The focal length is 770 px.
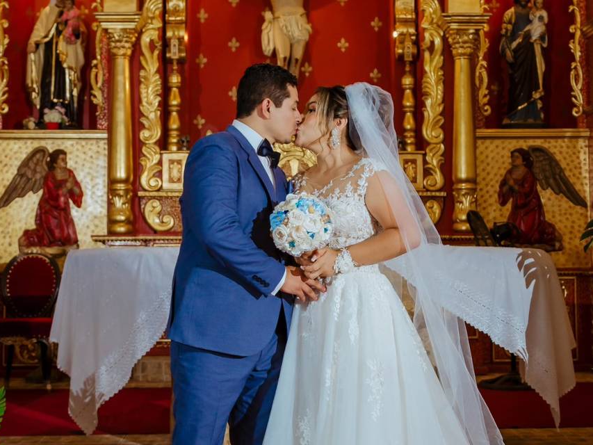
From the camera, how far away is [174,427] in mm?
2628

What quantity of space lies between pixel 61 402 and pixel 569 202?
16.6 feet

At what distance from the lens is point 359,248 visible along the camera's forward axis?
9.52 ft

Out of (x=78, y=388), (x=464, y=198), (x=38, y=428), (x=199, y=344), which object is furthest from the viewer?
(x=464, y=198)

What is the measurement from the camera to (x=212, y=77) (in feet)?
25.5

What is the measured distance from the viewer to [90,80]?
7767mm

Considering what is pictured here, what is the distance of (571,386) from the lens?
13.4ft

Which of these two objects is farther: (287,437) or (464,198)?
(464,198)

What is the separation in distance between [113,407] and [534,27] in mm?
5319

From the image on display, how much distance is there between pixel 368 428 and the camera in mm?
2705

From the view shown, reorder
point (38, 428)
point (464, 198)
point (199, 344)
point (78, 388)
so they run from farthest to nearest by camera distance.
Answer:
point (464, 198)
point (38, 428)
point (78, 388)
point (199, 344)

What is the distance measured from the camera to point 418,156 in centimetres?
723

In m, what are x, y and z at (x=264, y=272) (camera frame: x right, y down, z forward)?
(-0.11, 0.17, 2.55)

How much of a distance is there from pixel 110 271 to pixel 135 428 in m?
1.24

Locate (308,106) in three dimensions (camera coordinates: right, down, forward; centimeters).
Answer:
(5, -48, 317)

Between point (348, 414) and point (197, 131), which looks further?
point (197, 131)

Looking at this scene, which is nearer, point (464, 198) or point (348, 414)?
point (348, 414)

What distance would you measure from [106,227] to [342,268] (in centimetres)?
498

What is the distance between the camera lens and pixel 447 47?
7.31m

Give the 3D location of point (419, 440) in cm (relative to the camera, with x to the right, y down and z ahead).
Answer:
(44, 78, 274)

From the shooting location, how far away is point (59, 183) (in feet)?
24.6

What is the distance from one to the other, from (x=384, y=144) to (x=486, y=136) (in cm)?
479

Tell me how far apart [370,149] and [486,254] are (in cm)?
135
